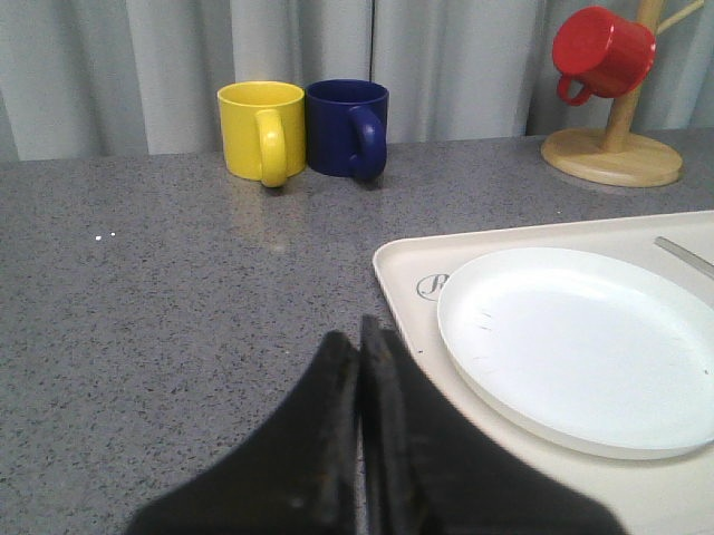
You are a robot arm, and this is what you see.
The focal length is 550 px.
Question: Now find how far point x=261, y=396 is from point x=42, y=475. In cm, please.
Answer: 11.3

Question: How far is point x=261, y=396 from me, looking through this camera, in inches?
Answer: 12.6

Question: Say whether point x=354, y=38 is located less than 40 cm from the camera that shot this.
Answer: no

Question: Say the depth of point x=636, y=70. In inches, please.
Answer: 20.5

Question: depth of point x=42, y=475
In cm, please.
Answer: 27.4

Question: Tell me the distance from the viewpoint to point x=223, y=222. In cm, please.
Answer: 49.6

